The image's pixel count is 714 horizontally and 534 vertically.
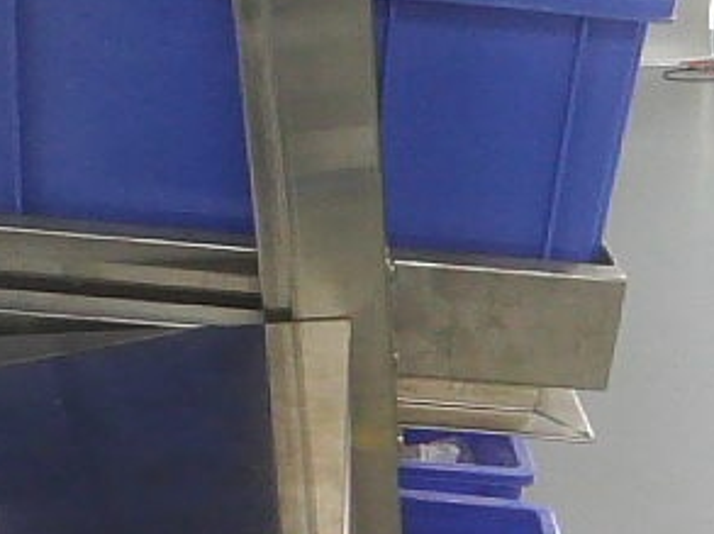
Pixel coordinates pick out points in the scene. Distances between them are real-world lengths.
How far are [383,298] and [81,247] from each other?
0.168 m

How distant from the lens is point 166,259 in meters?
0.640

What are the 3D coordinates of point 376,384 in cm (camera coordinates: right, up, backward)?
(1.0, -5.8, -59.1)

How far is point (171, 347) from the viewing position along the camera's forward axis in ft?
1.926

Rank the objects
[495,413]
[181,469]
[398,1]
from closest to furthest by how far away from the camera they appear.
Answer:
[181,469]
[398,1]
[495,413]

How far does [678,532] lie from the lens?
1827 mm

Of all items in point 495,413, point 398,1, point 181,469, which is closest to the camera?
point 181,469

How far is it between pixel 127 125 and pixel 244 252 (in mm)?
92

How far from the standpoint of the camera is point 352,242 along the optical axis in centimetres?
58.7

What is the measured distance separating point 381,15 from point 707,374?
1.872 m

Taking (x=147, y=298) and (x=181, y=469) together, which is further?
(x=147, y=298)

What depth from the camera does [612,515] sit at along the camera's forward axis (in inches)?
74.29

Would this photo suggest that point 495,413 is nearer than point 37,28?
No

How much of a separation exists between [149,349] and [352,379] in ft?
0.327

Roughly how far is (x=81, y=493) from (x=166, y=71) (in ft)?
0.861

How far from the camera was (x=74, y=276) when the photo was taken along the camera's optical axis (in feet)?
2.117

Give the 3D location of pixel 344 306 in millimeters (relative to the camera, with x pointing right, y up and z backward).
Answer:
(-6, -19, -598)

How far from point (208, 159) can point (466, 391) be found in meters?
0.194

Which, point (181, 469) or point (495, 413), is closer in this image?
point (181, 469)

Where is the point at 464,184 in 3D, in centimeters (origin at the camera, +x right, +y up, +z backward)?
(5.9, 4.5, -65.3)

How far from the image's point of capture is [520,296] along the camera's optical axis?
64.4 cm

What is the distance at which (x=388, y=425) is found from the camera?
604 mm

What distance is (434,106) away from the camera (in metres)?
0.639
